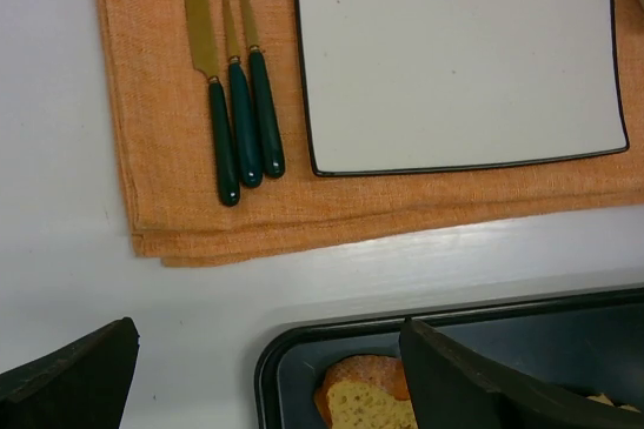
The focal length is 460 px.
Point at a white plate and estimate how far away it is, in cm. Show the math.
Pixel: (429, 80)
Opposite edges: (305, 83), (616, 68)
Span in the image = √((616 − 305)² + (83 − 68)²) = 311 px
Real span ≈ 21.1 cm
Distance = focal length × real span ÷ span in the image = 460 × 21.1 ÷ 311 = 31.2 cm
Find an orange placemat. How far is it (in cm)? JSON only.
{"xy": [300, 212], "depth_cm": 31.3}
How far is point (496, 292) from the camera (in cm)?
33.9
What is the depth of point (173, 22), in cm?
30.5
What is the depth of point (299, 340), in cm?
32.7
